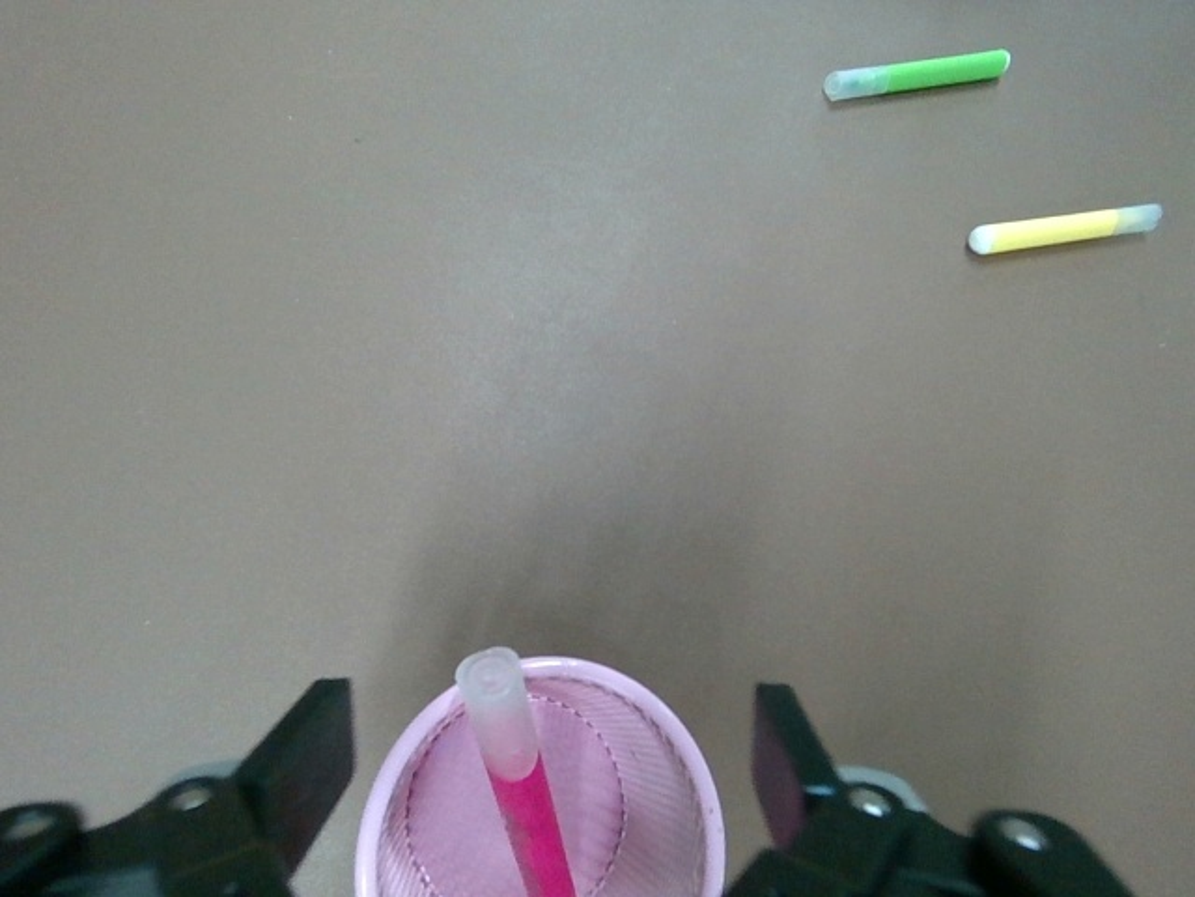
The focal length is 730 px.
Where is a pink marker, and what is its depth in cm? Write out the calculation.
Position in the image: (492, 683)
Opposite edges: (491, 784), (541, 769)
Size in the image = √((541 - 491)² + (784 - 769)²) = 52 px
Physical size ≈ 1.3 cm
Distance from the camera = focal length × physical size / size in the image = 730 × 1.3 / 52 = 18.2 cm
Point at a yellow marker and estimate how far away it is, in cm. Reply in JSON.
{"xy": [1134, 219], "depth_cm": 42.3}
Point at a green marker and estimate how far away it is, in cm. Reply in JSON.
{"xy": [973, 66], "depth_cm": 44.2}
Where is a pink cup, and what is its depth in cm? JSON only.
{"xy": [628, 774], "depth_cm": 25.3}
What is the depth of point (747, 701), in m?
0.293
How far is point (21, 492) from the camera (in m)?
0.270
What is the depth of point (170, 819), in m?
0.102
